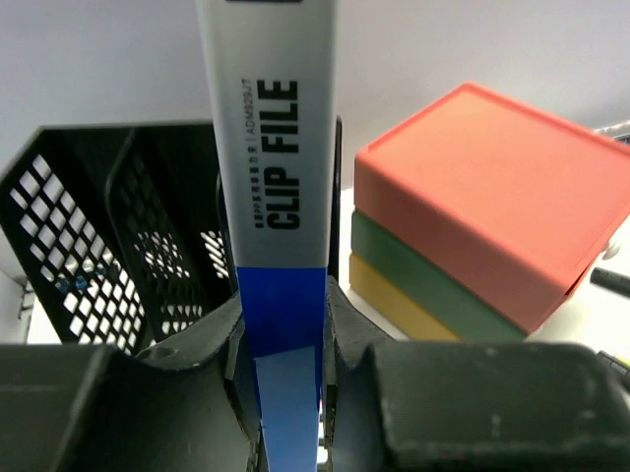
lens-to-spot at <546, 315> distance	28.4 centimetres.
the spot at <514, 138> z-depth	36.2 centimetres.
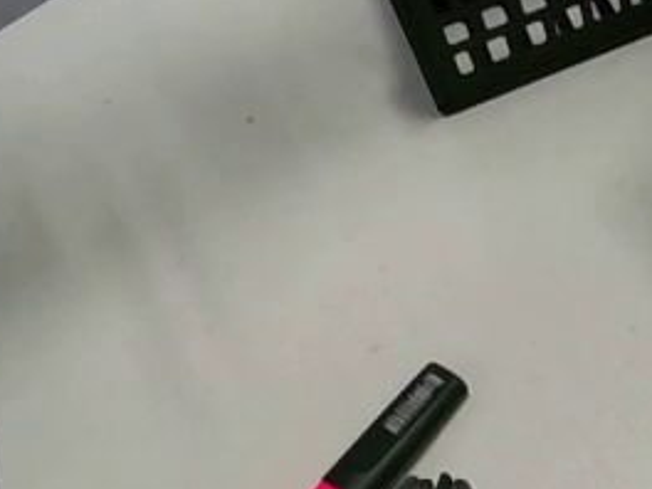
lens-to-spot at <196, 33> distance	69.1 centimetres.
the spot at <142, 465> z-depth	48.1 centimetres.
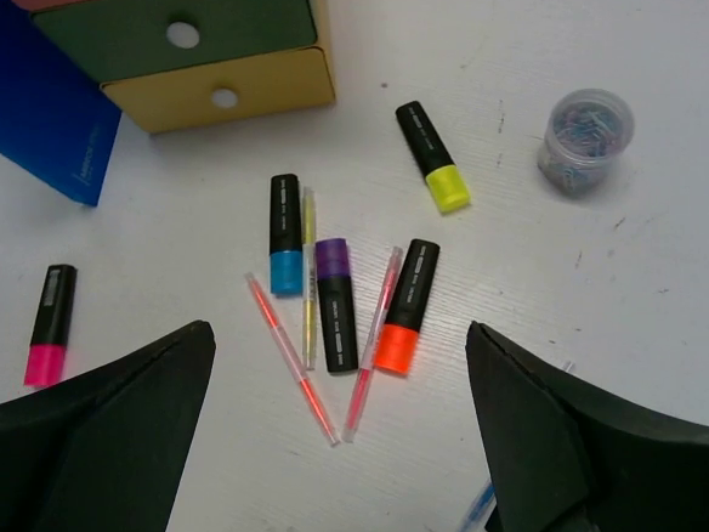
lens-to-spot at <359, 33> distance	46.1 centimetres.
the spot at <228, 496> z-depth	35.0 centimetres.
